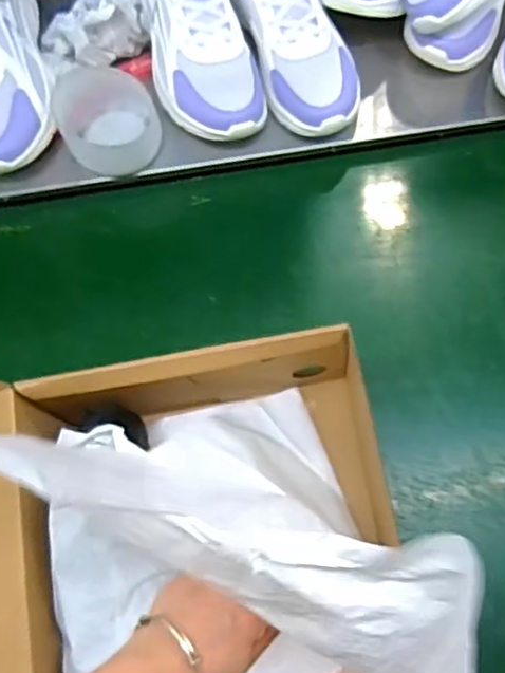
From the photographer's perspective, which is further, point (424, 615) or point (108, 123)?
point (108, 123)

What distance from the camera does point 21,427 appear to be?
1.684 ft

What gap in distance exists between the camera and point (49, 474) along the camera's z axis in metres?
0.343

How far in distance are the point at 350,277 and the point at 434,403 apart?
5.95 inches

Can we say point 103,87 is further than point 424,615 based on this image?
Yes

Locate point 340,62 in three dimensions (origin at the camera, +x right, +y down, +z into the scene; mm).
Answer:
(87, -256, 648)

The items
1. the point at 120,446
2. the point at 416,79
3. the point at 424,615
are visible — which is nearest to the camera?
the point at 424,615

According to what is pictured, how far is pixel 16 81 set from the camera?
0.656 metres

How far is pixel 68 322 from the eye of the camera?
673mm

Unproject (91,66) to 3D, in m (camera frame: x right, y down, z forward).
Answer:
(-0.150, -0.257, 0.693)

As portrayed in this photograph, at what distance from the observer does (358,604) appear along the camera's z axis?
11.51 inches

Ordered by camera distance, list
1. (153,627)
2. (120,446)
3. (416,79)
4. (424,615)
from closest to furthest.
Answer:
(424,615)
(153,627)
(120,446)
(416,79)

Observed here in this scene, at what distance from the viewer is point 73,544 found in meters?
0.482

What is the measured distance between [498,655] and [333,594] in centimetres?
31.5

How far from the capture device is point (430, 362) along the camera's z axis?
620 mm

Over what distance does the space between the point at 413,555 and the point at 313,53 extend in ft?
1.667

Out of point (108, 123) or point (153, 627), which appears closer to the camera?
point (153, 627)

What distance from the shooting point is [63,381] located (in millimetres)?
520

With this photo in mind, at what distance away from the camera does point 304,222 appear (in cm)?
68.1

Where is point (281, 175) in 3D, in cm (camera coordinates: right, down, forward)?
(3.4, -16.1, 70.0)

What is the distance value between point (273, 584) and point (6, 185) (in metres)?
0.541

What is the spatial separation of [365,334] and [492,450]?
16.4 cm

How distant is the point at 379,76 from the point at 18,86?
35.1cm
